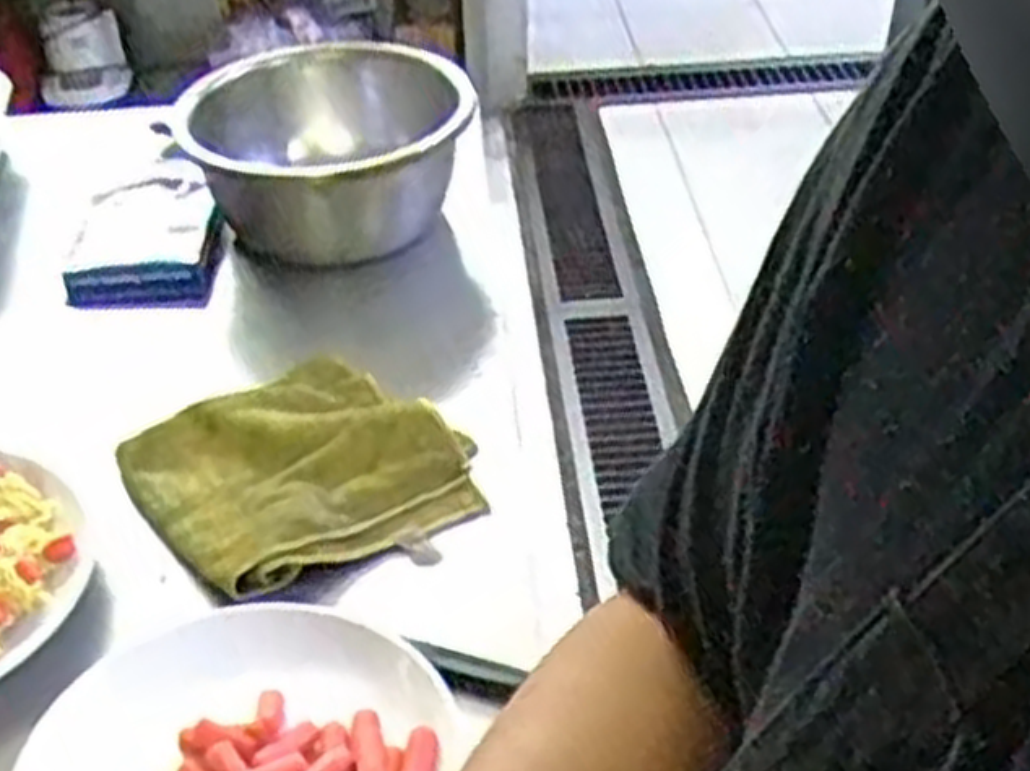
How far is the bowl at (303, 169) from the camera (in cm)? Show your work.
Edge pixels: (166, 121), (473, 121)
True size ~ 27.0 cm
Size in pixels = 473 - 166 = 307 px
Focal length ~ 1280 px
Depth = focal length * true size / size in pixels = 1280 * 27.0 / 307 = 112.6 cm
